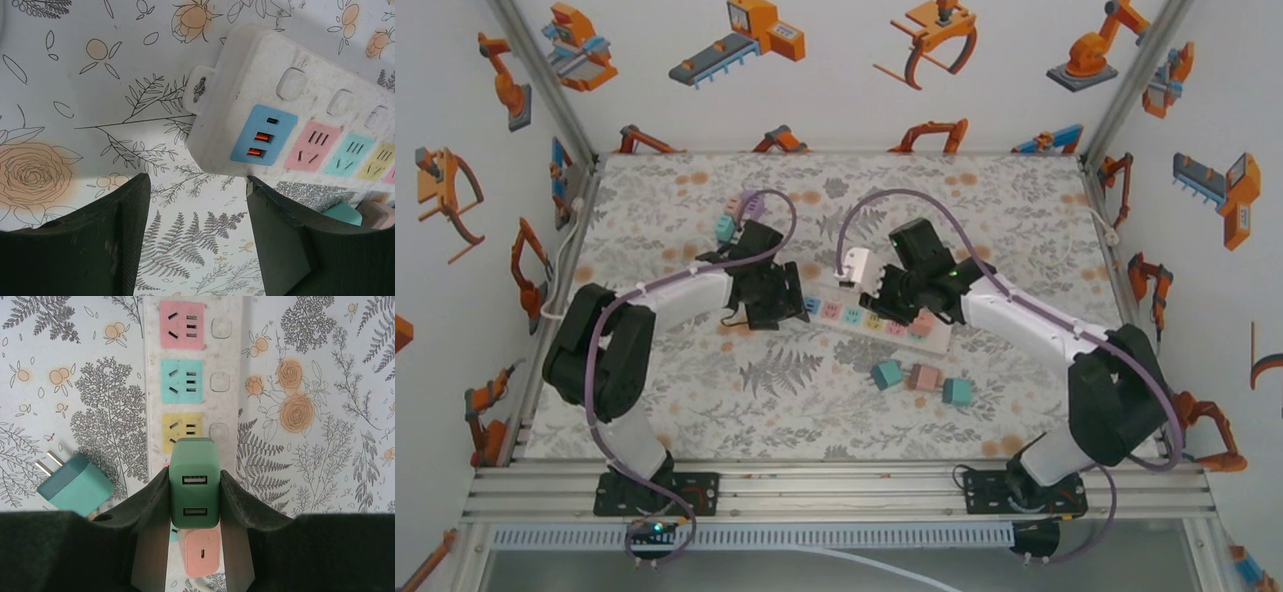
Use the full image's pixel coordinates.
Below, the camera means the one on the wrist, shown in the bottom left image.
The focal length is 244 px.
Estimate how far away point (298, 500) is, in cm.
27.9
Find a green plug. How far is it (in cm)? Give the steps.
Location: (194, 500)
Opposite edges: (170, 482), (220, 482)
Apparent size = 220 - 170 = 50 px
Actual size ≈ 2.5 cm
Depth = focal length * actual size / apparent size = 244 * 2.5 / 50 = 12.2 cm
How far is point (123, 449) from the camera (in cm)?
22.6
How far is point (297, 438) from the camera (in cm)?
26.1
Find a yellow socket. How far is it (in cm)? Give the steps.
Location: (183, 428)
Opposite edges: (161, 433), (202, 433)
Apparent size = 202 - 161 = 41 px
Actual size ≈ 3.4 cm
Depth = focal length * actual size / apparent size = 244 * 3.4 / 41 = 20.2 cm
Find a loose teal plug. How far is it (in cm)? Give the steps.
Location: (76, 486)
Opposite edges: (52, 503), (88, 461)
Apparent size = sqrt((88 - 52)^2 + (503 - 461)^2) = 55 px
Actual size ≈ 4.4 cm
Depth = focal length * actual size / apparent size = 244 * 4.4 / 55 = 19.5 cm
